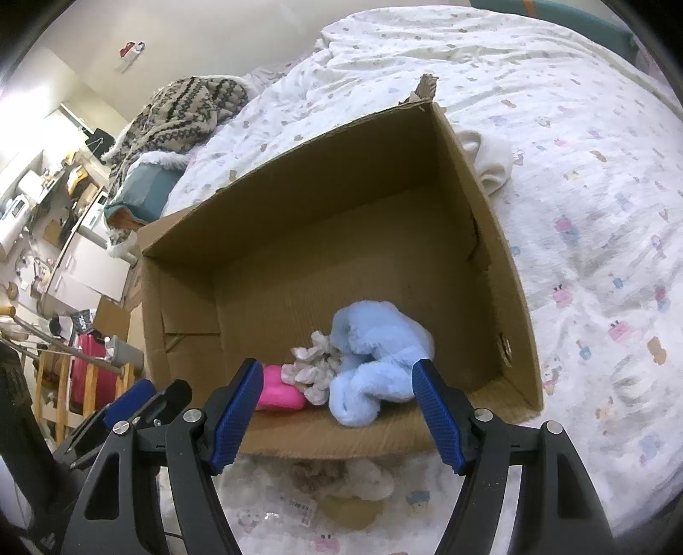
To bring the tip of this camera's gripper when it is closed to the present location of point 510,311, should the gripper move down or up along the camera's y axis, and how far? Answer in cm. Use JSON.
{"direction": "up", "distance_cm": 2.9}

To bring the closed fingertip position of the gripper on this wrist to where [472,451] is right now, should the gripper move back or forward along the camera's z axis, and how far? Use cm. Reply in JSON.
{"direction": "back", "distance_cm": 6.9}

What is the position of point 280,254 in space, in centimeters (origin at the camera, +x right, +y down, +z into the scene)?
(-6.1, -4.3, 26.3)

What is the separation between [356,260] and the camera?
233 mm

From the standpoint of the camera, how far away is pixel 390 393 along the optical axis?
0.507 ft

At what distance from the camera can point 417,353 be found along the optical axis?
0.163 meters

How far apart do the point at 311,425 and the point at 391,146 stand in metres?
0.210

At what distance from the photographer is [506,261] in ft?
0.345

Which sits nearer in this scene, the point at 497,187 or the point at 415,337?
the point at 415,337

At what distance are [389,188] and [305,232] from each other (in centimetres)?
9.3

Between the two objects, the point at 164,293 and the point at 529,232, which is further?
the point at 164,293

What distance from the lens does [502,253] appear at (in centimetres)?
10.7

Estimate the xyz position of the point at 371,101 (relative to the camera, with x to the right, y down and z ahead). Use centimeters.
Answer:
(6.3, -38.6, 41.5)

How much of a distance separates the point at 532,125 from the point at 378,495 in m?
0.447

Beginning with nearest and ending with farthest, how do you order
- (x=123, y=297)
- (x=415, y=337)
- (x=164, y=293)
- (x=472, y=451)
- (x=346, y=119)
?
1. (x=472, y=451)
2. (x=415, y=337)
3. (x=164, y=293)
4. (x=346, y=119)
5. (x=123, y=297)

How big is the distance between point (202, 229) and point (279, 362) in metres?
0.146

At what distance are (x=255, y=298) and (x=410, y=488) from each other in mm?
233

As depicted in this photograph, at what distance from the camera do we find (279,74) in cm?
93.6

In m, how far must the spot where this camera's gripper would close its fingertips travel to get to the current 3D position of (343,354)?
0.069

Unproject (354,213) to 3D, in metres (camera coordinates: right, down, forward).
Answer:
(0.014, -0.077, 0.236)

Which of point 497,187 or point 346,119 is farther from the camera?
point 346,119

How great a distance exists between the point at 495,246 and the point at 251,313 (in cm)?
23.8

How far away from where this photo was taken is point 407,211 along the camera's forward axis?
0.219 meters

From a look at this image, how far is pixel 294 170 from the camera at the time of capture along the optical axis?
0.164m

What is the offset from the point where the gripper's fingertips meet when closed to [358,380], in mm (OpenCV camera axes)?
(11, 17, 30)

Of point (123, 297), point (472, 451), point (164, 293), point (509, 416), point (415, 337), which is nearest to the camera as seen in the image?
point (472, 451)

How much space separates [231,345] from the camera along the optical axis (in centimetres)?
27.8
